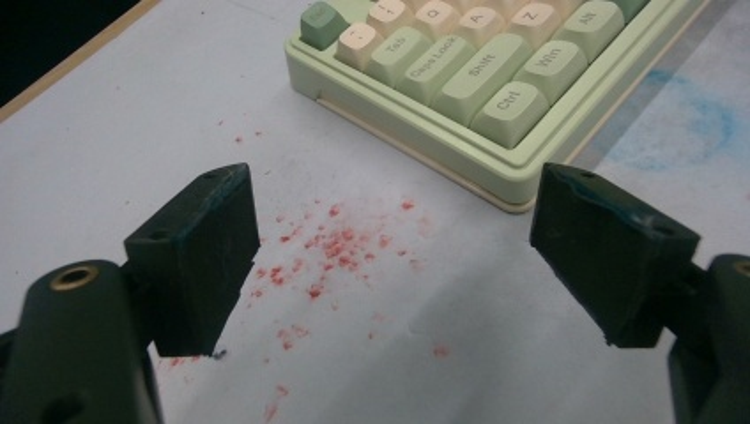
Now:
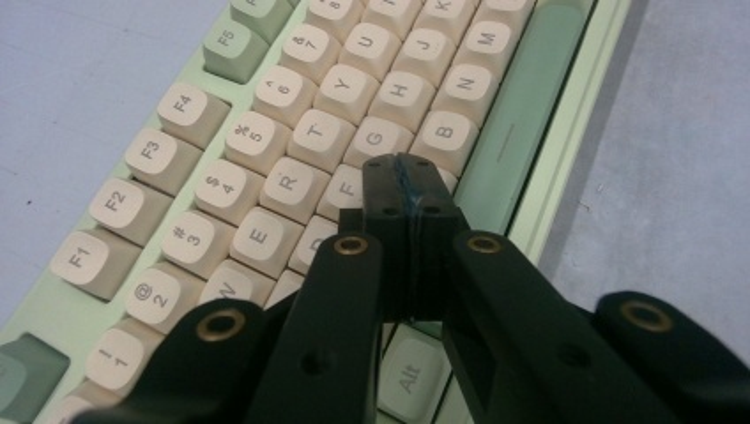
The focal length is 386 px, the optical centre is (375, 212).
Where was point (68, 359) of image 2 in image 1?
[350, 25]
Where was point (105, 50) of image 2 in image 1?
out of view
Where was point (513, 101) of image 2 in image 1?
out of view
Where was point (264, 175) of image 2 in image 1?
out of view
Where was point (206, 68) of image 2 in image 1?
out of view
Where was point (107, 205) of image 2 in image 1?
out of view
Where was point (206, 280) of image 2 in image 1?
out of view
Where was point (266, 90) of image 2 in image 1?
out of view
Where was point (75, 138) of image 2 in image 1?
out of view
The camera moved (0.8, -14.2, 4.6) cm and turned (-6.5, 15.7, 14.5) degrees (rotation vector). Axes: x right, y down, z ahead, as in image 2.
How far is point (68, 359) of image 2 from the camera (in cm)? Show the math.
Match in image 1: (350, 25)
Lens distortion: small
With the camera's turn undone = (350, 25) rotated by (6.5, -15.7, -14.5) degrees = (174, -21)
Disparity in y = -21 - 359 = -380 px
Pixels from centre = -21 - 212 = -233 px
Depth = (focal length * move down - pixels from centre * move ahead) / disparity = (386 * (-14.2) - (-233) * 4.6) / (-380) = (-5481.2 - (-1071.8)) / (-380) = -4409.4 / (-380) = 11.6 cm
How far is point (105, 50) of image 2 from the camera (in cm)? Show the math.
Match in image 1: out of view, so can't triangulate
Estimated depth ≈ 20.0 cm
